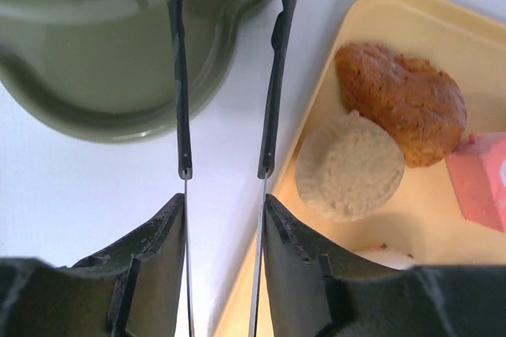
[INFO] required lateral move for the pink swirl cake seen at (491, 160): right
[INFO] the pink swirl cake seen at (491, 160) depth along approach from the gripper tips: 4 centimetres
